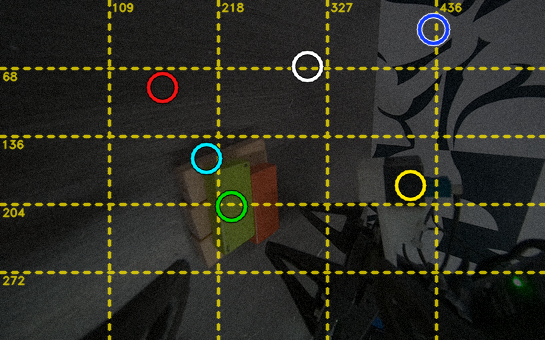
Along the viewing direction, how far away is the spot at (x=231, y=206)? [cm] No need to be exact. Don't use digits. Thirteen centimetres
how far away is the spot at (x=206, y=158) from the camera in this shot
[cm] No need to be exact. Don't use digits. Fourteen centimetres
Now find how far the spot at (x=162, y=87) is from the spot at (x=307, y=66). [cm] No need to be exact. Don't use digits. Seventeen centimetres
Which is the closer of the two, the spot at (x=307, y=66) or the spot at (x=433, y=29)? The spot at (x=307, y=66)
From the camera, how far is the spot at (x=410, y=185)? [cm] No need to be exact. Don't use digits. Thirteen centimetres
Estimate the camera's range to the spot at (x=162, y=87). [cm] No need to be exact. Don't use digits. Twelve centimetres
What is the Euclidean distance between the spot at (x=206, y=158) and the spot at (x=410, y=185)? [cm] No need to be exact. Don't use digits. Fourteen centimetres
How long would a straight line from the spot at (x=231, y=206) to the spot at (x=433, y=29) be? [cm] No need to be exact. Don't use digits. Fifty-four centimetres
